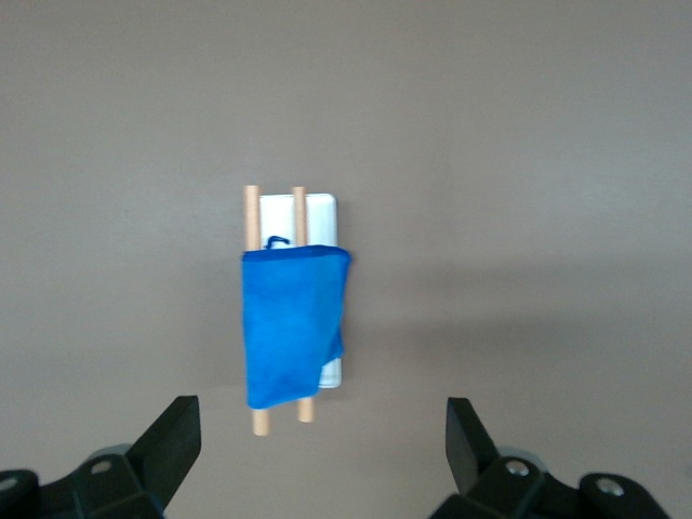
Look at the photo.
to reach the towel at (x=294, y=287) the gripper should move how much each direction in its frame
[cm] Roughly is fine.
4 left; 2 up; 24 forward
